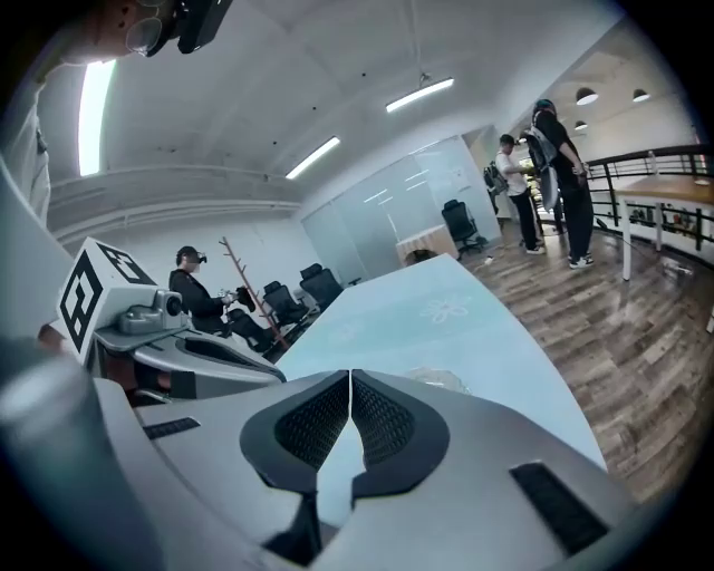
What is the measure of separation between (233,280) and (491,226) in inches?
207.22

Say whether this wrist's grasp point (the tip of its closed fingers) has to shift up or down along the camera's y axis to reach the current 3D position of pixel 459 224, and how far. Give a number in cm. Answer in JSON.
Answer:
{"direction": "up", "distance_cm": 127.8}

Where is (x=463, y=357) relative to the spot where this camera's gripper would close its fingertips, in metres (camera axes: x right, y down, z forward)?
(0.222, 0.089, 0.181)

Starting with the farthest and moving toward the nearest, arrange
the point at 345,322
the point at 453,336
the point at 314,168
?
the point at 314,168, the point at 345,322, the point at 453,336

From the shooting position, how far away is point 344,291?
1.279 meters

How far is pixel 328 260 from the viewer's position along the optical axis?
14.775 ft

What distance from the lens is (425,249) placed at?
8.871ft

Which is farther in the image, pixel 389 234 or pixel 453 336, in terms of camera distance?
pixel 389 234

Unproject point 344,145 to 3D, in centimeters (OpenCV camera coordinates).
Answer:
(-25.4, -316.9, 312.5)

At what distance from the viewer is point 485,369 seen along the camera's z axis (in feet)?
0.771

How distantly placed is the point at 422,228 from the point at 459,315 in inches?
139.30

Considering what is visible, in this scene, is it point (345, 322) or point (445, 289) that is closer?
point (445, 289)

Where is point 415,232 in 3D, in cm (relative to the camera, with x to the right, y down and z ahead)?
(133.9, -120.5, 353.6)

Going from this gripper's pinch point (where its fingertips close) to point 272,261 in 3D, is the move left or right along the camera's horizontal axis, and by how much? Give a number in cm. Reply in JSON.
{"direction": "left", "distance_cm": 181.1}

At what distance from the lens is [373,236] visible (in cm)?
388.5

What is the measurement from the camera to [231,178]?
260.4 centimetres

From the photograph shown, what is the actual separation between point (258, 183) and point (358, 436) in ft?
15.096

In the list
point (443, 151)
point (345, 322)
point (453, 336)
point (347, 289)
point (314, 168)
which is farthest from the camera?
point (314, 168)

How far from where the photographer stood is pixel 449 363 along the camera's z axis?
0.964 feet

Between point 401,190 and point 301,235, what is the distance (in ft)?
9.031

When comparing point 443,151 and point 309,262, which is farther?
point 309,262

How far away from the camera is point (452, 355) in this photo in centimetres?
30.8

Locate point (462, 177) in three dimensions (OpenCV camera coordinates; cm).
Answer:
(221.0, -225.0, 277.9)

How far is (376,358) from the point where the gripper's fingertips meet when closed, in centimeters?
34.3

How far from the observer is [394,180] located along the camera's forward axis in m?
3.255

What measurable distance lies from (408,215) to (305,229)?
2.732m

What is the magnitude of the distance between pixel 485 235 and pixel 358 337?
3919 mm
